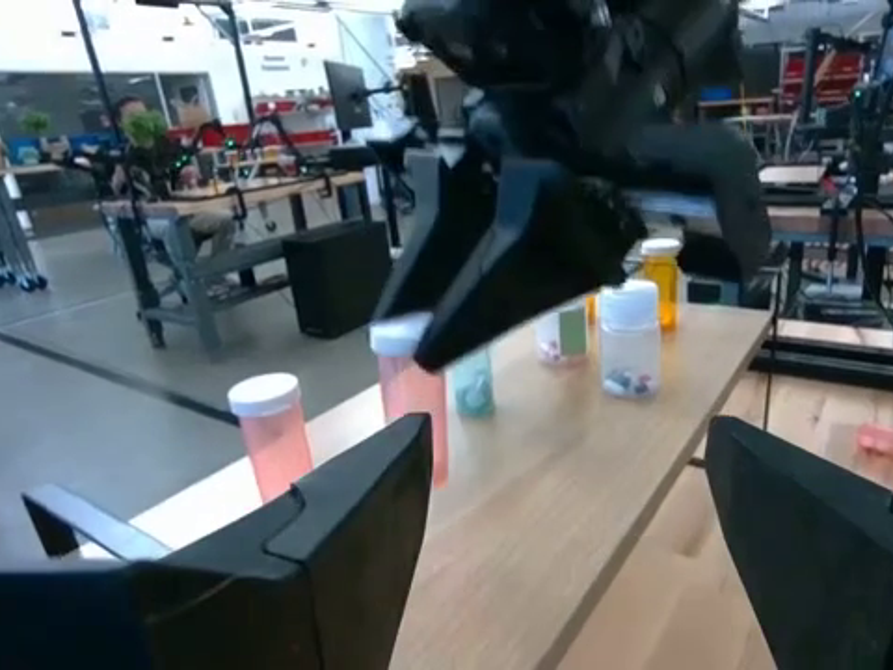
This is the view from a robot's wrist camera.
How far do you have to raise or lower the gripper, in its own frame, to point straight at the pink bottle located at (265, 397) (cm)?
4.5cm down

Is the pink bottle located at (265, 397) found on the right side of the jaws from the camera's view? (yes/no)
No

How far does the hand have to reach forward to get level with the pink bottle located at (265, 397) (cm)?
11.5cm

